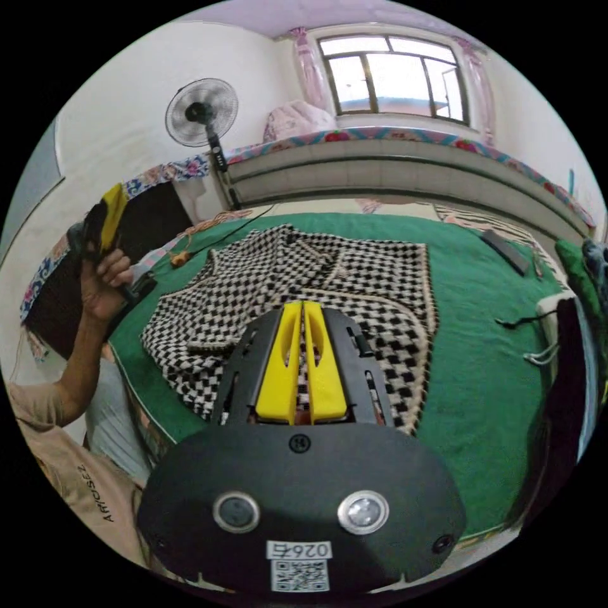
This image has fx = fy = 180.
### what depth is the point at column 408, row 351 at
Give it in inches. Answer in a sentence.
The depth of the point at column 408, row 351 is 8.8 inches.

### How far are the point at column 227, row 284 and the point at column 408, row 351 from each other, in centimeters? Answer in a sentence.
In the real scene, the point at column 227, row 284 and the point at column 408, row 351 are separated by 38.3 centimeters, point to point.

